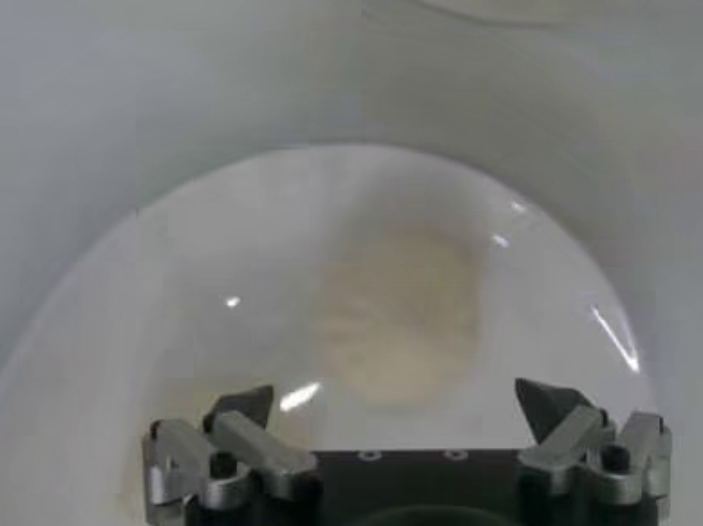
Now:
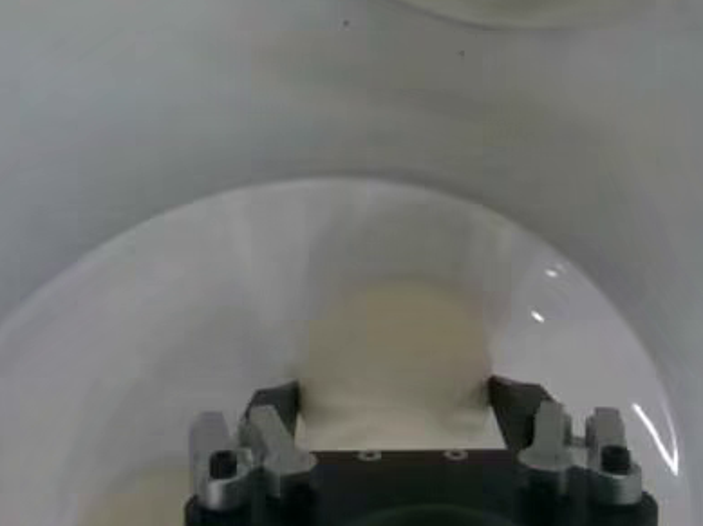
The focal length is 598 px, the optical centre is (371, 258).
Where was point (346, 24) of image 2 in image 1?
[364, 16]
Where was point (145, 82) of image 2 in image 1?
[194, 62]
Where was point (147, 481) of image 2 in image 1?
[191, 400]
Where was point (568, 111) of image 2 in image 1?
[556, 95]
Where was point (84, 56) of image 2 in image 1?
[144, 39]
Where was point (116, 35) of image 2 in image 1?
[171, 21]
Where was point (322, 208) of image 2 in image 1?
[344, 170]
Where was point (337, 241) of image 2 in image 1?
[355, 199]
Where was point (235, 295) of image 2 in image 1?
[269, 243]
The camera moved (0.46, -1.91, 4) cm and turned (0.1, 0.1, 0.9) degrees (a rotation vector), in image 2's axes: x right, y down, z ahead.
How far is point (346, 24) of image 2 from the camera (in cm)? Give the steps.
Match in image 1: (364, 16)
Lens distortion: small
Without the rotation = (364, 16) rotated by (-0.1, -0.1, -0.9) degrees = (359, 17)
Parallax in x = 359 - 346 = 13 px
Pixels from centre = 359 - 371 = -12 px
Depth = (focal length * move right - pixels from centre * move ahead) / parallax = (598 * 0.46 - (-12) * 4) / 13 = (275.08 - (-48)) / 13 = 323.08 / 13 = 24.9 cm
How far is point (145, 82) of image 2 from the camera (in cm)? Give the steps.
Match in image 1: (194, 62)
Lens distortion: small
Without the rotation = (194, 62) rotated by (-0.1, -0.1, -0.9) degrees = (190, 66)
Parallax in x = 190 - 145 = 45 px
Pixels from centre = 190 - 371 = -181 px
Depth = (focal length * move right - pixels from centre * move ahead) / parallax = (598 * 0.46 - (-181) * 4) / 45 = (275.08 - (-724)) / 45 = 999.08 / 45 = 22.2 cm
